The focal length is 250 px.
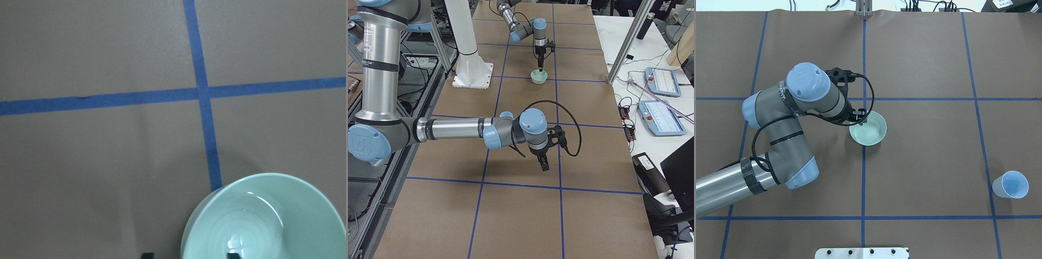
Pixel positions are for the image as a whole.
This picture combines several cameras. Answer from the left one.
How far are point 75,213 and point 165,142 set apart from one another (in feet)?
0.271

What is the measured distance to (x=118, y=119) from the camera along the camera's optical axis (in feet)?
0.627

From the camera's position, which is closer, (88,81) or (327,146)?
(88,81)

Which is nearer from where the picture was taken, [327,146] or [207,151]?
[207,151]

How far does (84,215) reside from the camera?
179 millimetres

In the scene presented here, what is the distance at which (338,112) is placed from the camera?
0.769 ft

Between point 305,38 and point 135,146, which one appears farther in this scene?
point 305,38

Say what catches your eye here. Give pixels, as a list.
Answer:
- water [246, 232]

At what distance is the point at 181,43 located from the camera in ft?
0.684

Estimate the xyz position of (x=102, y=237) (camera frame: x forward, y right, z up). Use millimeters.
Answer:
(180, -50, -77)

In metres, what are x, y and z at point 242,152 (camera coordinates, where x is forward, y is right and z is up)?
(0.210, 0.058, -0.018)

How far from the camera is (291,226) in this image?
0.656 ft

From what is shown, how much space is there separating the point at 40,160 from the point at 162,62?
0.117 m

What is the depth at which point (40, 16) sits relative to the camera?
18.7cm

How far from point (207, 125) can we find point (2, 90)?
15.4 cm

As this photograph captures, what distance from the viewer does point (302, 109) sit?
227 mm

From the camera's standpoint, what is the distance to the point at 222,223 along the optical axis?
198 mm

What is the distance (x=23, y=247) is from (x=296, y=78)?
0.257m
